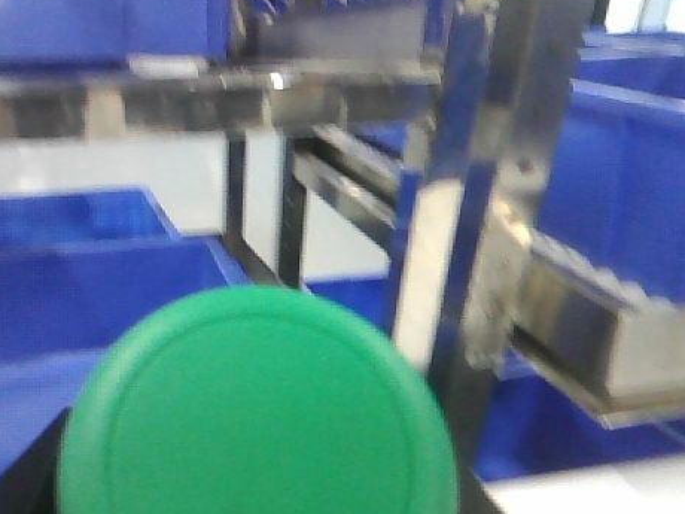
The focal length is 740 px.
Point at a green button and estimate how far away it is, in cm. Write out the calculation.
Pixel: (261, 492)
Endpoints: (60, 472), (454, 472)
Size in the image = 454 − 60 = 394 px
Actual size ≈ 4.2 cm
Distance from the camera = focal length × actual size ÷ size in the image = 740 × 4.2 ÷ 394 = 7.9 cm
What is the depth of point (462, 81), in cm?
55.2
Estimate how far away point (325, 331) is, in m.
0.083
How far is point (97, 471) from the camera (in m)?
0.076
